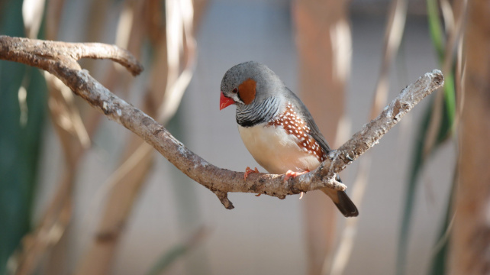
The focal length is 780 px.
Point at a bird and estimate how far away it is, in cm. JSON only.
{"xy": [276, 125], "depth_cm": 41.4}
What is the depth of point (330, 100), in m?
0.473
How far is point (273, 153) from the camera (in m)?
0.413
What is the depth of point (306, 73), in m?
0.477
